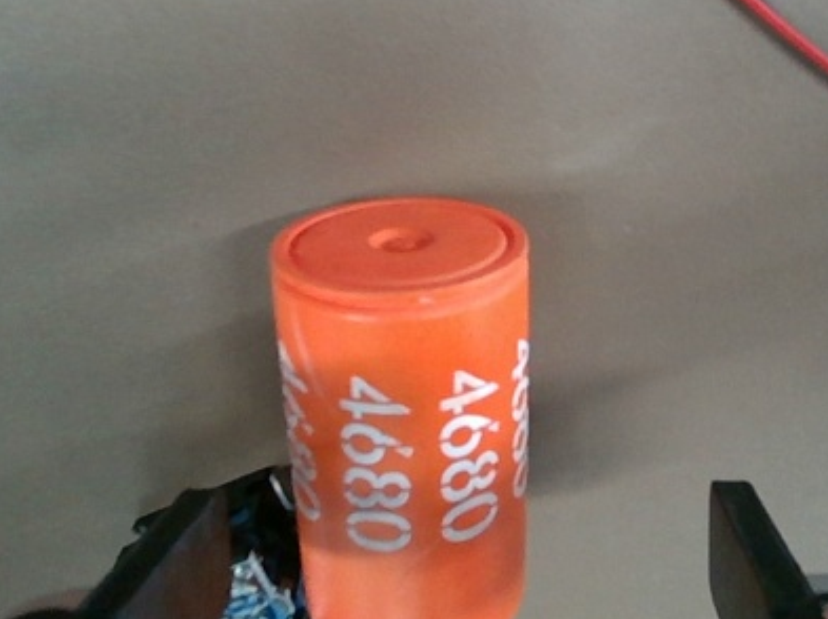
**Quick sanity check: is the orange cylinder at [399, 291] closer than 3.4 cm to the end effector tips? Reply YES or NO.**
NO.

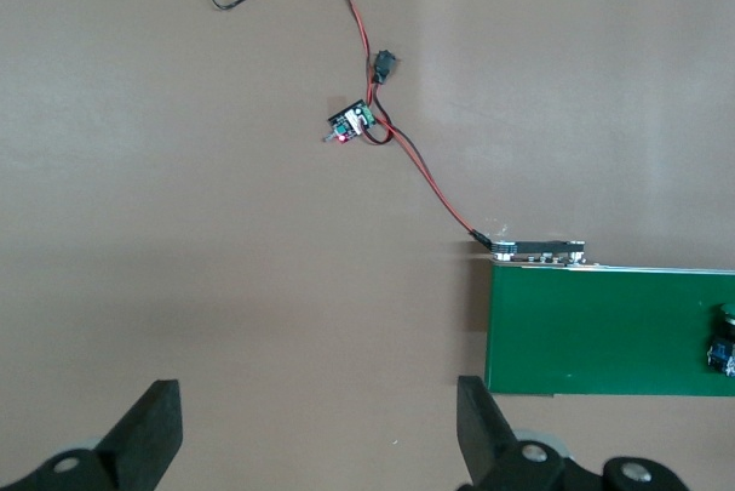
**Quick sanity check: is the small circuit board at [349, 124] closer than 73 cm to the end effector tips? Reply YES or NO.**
YES.

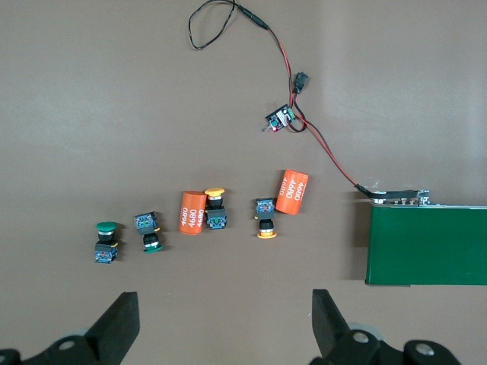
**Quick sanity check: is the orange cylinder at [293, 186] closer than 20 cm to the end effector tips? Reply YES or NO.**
NO.

